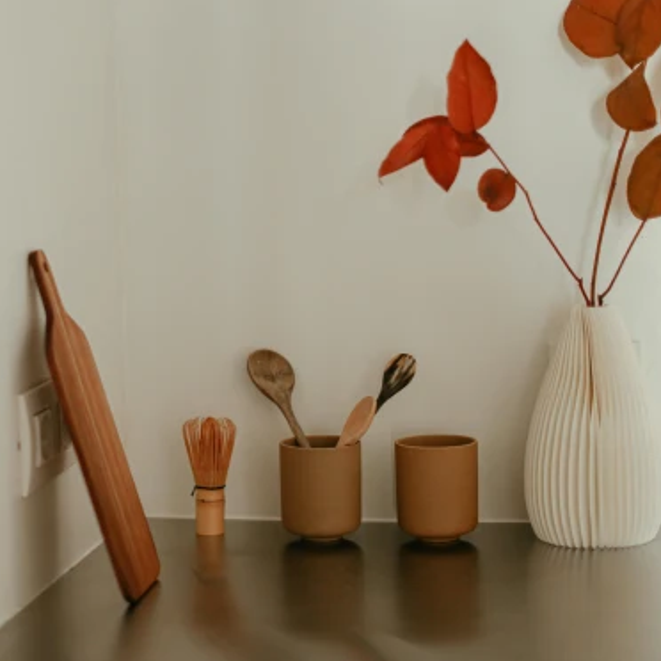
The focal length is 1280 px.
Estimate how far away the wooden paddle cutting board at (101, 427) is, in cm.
120.2
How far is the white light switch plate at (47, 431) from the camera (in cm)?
121.8
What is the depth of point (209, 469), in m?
1.465
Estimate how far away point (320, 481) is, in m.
1.403
